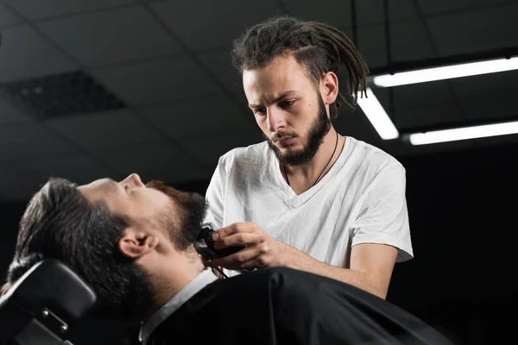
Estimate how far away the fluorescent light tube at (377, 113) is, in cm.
372.9
